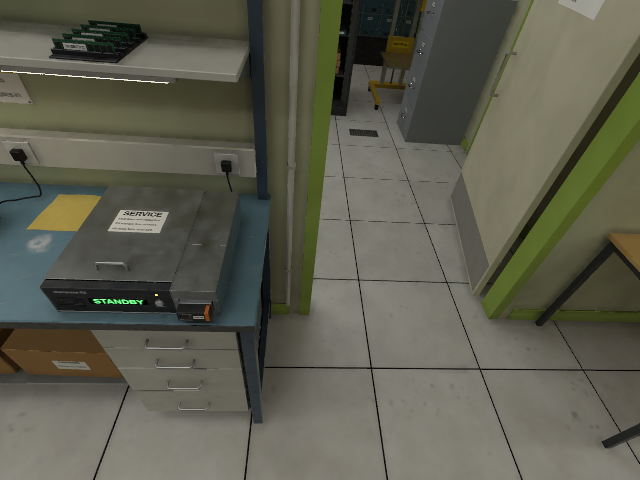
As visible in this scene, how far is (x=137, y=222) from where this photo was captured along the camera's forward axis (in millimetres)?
1053

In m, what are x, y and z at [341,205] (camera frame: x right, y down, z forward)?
(0.176, -0.283, 2.794)

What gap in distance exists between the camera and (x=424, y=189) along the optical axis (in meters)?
3.06

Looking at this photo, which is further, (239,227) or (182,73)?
(239,227)

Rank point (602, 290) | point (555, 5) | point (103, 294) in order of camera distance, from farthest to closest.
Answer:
point (602, 290), point (555, 5), point (103, 294)

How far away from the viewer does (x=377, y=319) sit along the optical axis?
202.7 centimetres

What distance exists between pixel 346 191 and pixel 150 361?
212.9 centimetres

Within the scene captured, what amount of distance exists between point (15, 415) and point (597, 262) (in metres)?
2.81

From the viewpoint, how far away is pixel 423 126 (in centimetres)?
357.3

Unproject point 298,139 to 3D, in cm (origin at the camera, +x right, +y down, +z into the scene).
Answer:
(-7.8, -36.6, 124.0)

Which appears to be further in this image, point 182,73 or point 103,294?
point 103,294

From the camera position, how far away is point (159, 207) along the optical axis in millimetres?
1113

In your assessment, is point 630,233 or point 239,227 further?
point 630,233

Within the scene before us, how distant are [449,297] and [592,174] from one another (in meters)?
1.06

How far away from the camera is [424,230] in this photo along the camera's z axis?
2.65 metres

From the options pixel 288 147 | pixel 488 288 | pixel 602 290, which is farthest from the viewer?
pixel 488 288

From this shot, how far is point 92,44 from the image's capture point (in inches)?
30.89

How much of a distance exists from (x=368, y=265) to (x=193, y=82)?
159.8 centimetres

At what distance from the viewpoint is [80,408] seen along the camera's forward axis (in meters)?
1.55

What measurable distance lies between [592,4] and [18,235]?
7.900ft

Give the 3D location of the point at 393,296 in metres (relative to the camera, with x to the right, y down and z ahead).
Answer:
(0.466, 0.358, 2.161)

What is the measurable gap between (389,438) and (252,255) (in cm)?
110.1

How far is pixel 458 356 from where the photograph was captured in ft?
6.22
